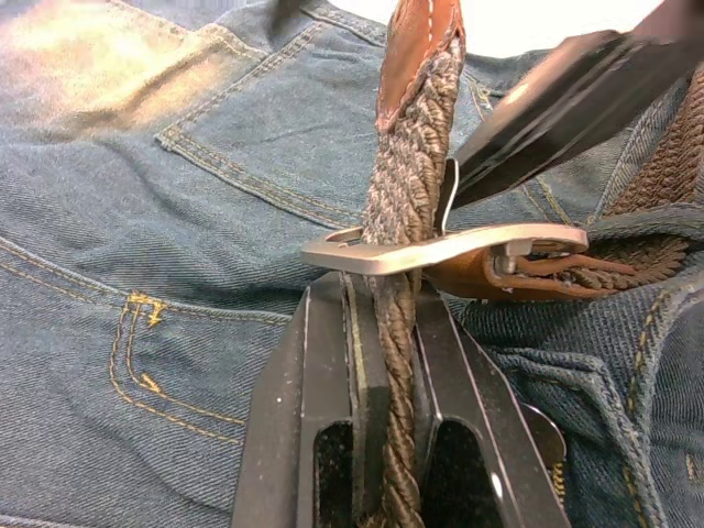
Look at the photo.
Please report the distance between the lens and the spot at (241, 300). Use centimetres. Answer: 16.7
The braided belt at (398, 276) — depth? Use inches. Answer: 2.8
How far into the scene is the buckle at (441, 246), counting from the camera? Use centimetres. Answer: 6.6
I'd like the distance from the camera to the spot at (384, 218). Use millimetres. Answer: 81
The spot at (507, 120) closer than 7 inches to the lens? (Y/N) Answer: Y
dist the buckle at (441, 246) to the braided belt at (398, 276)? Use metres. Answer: 0.009
